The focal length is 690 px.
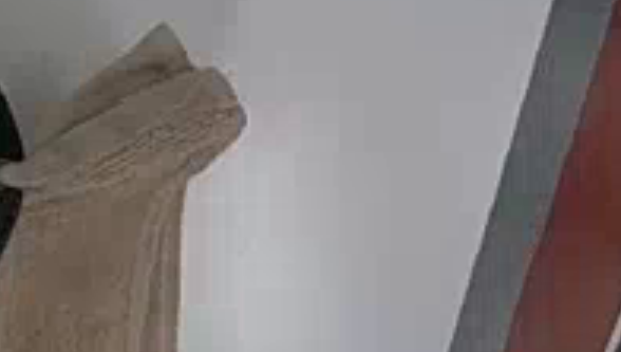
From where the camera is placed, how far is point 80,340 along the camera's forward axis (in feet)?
0.978

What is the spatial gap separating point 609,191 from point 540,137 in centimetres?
60.8

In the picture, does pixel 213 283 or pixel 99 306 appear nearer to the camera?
pixel 99 306

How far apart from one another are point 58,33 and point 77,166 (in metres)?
0.050

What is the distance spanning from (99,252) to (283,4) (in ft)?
0.442

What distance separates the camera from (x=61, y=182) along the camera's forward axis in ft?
0.829

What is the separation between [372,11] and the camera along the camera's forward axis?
340 millimetres

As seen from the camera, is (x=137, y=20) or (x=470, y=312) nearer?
(x=137, y=20)

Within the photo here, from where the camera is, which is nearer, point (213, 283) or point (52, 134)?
point (52, 134)

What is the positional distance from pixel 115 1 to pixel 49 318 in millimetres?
137

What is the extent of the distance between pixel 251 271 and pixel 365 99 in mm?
109

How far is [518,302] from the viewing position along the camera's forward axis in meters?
2.424

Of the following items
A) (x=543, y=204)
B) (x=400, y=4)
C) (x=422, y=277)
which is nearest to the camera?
(x=400, y=4)

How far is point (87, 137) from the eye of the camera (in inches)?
10.04

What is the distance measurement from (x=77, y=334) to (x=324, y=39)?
0.582ft

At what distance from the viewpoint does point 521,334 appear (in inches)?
100.44

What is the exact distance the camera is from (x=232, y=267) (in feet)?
1.169

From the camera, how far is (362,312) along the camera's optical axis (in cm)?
44.1

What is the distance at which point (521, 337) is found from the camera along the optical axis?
2.560m

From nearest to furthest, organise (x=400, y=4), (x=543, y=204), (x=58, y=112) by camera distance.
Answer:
(x=58, y=112) < (x=400, y=4) < (x=543, y=204)

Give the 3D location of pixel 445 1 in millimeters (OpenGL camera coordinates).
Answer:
(70, 92, -368)

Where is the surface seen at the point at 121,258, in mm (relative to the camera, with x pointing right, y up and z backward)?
(-82, -36, -290)

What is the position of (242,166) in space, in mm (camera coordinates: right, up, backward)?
(-34, 5, -331)
